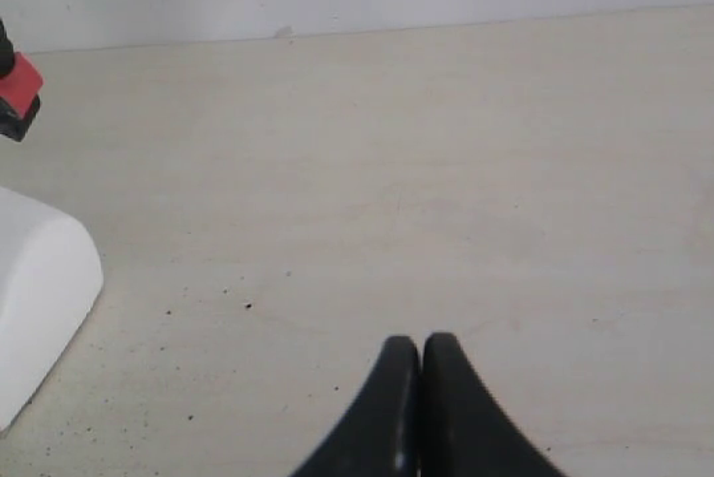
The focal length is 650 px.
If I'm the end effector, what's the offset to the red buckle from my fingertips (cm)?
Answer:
left by 18.4 cm, up by 1.7 cm, forward by 20.9 cm
